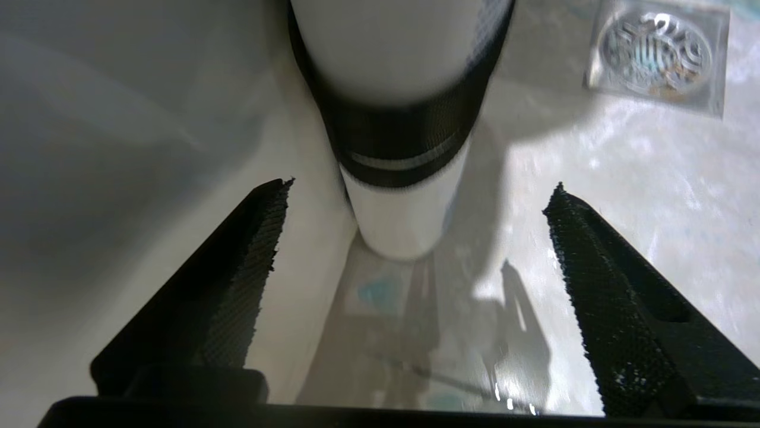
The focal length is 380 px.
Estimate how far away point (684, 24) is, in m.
0.289
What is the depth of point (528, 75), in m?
0.283
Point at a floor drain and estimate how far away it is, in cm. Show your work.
Location: (655, 53)
Endpoints: (591, 38), (725, 63)
Span in pixels = √((725 − 591)² + (63 − 38)²) = 136 px
Real span ≈ 9.7 cm
Depth = focal length × real span ÷ span in pixels = 380 × 9.7 ÷ 136 = 27.1 cm
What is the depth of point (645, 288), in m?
0.081
